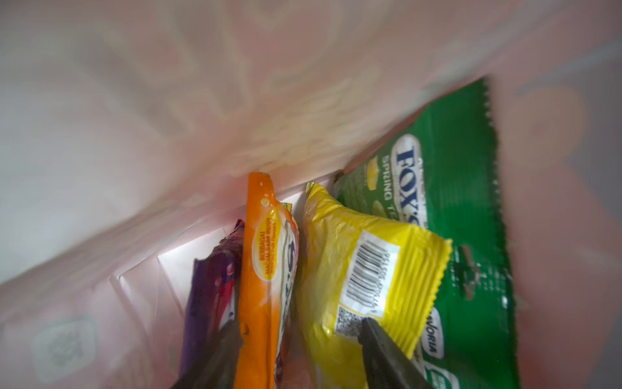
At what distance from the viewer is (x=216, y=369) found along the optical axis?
67 mm

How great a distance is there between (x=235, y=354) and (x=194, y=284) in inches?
1.16

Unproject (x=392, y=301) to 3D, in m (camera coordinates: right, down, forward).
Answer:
(0.040, 0.039, 0.095)

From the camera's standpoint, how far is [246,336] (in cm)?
9.0

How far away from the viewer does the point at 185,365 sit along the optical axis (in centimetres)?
8.2

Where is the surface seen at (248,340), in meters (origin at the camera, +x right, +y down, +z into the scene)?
(-0.021, 0.051, 0.089)

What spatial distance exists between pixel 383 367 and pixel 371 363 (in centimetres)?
1.2

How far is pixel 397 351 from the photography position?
74 mm

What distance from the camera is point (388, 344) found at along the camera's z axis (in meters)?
0.08

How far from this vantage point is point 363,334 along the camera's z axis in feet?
0.30

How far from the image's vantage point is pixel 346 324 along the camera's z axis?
9.9 cm

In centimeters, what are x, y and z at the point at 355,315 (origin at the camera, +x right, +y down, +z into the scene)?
(2.5, 4.6, 9.8)

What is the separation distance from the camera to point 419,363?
10.8 centimetres

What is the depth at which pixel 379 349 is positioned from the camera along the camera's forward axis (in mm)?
75
